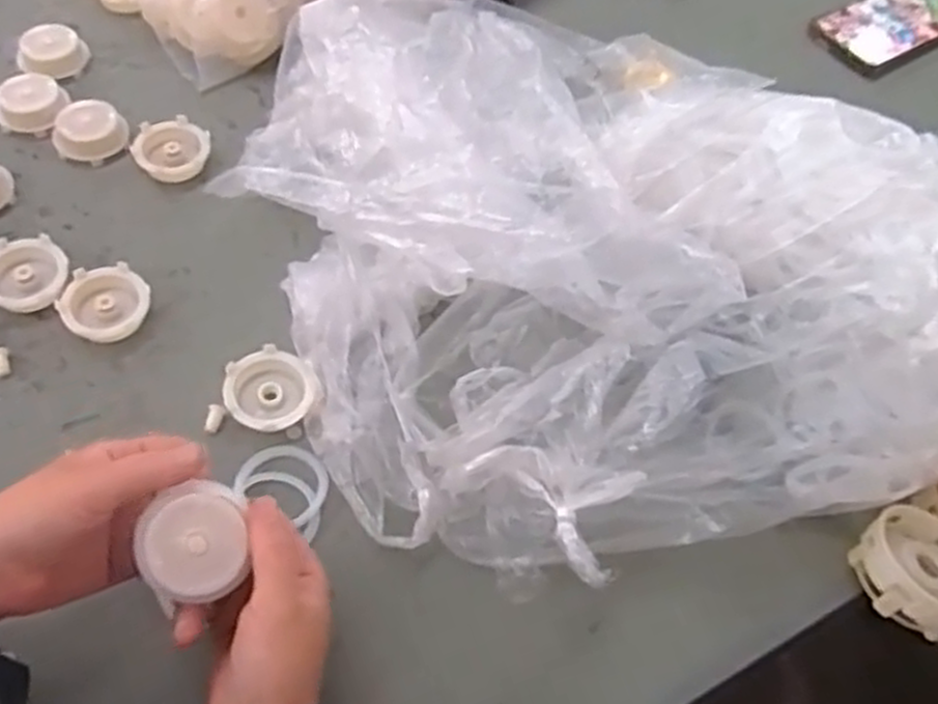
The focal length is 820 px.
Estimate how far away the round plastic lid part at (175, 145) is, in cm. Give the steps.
Endpoints: (129, 149), (211, 149)
True size ≈ 6.1 cm
Apparent size = 211 − 129 = 82 px
Distance from the camera = focal length × true size / apparent size = 820 × 6.1 / 82 = 61.0 cm
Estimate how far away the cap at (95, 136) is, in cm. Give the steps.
Endpoints: (51, 131), (129, 131)
True size ≈ 5.8 cm
Apparent size = 129 − 51 = 78 px
Distance from the camera = focal length × true size / apparent size = 820 × 5.8 / 78 = 61.0 cm
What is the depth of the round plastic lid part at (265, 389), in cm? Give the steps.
Endpoints: (221, 389), (320, 389)
True size ≈ 6.1 cm
Apparent size = 320 − 221 = 99 px
Distance from the camera = focal length × true size / apparent size = 820 × 6.1 / 99 = 50.5 cm
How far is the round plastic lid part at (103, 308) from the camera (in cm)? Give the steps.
Endpoints: (55, 303), (151, 303)
True size ≈ 6.2 cm
Apparent size = 151 − 55 = 96 px
Distance from the camera = focal length × true size / apparent size = 820 × 6.2 / 96 = 53.0 cm
